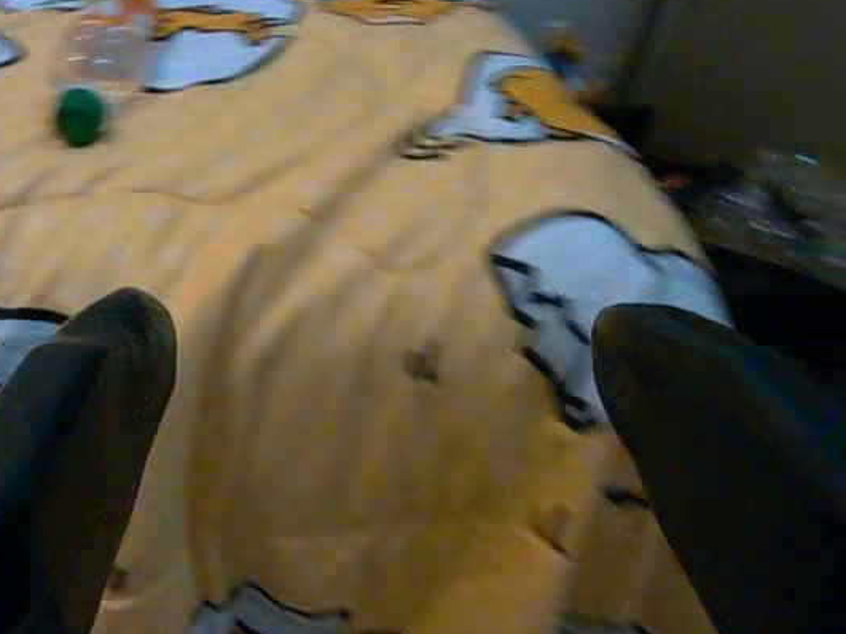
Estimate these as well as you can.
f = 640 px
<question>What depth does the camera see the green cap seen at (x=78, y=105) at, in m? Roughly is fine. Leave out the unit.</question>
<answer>0.34</answer>
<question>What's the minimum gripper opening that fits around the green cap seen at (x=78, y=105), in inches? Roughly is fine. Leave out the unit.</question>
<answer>1</answer>
